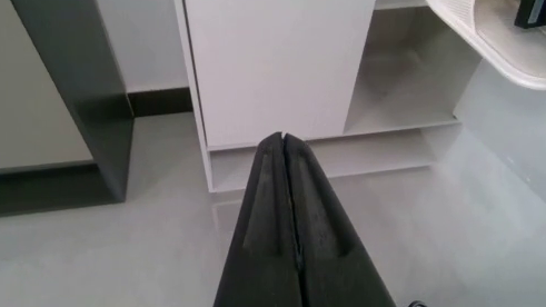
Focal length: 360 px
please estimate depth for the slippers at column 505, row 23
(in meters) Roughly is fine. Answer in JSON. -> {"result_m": 0.41}
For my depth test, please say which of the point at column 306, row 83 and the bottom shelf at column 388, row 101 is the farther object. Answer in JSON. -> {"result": "bottom shelf at column 388, row 101"}
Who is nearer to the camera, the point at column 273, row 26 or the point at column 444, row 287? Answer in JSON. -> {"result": "point at column 273, row 26"}
